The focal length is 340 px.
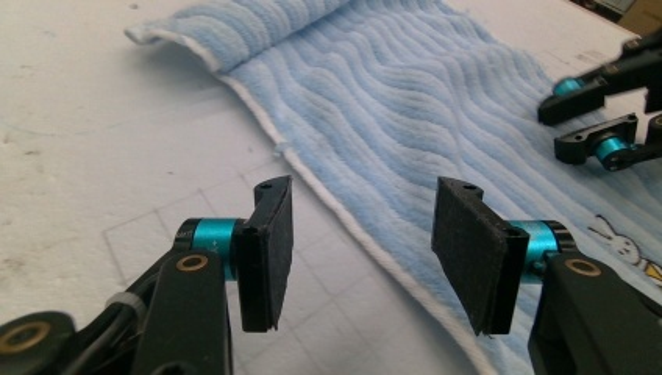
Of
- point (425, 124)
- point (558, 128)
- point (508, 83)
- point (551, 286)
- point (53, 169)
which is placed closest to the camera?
point (551, 286)

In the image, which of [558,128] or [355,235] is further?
[558,128]

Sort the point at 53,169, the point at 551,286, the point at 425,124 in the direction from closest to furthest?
the point at 551,286 → the point at 53,169 → the point at 425,124

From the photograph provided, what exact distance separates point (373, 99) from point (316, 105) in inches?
1.51

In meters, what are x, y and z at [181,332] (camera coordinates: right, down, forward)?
(-0.023, 0.022, 0.051)

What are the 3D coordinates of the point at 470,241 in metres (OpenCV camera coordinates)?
(0.034, 0.013, 0.083)

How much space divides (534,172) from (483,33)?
0.156 metres

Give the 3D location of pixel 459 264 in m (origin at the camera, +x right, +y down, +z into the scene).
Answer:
(0.033, 0.020, 0.088)

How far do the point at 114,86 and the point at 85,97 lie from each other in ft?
0.051

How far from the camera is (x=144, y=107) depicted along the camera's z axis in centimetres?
17.7

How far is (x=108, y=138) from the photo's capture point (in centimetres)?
15.9

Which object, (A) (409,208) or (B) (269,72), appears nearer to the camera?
(A) (409,208)

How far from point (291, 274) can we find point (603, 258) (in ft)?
0.524

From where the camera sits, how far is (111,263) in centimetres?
12.3

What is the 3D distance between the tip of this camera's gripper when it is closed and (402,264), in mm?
46

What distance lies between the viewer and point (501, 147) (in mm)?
211

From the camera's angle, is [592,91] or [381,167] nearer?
[381,167]

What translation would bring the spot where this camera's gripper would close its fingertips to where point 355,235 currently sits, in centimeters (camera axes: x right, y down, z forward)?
(0.1, 1.4, 3.7)

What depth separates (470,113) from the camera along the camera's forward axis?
22.7cm

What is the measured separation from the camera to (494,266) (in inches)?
2.85

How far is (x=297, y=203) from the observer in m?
0.157

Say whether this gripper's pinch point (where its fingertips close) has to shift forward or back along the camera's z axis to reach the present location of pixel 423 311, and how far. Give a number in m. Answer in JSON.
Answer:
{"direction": "forward", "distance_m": 0.023}

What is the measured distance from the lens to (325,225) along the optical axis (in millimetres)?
153

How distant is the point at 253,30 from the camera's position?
0.674 feet

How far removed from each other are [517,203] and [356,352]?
0.403ft

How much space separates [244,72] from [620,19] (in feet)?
11.120

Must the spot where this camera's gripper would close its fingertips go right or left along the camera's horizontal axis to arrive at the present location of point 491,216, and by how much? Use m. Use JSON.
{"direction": "right", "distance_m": 0.028}
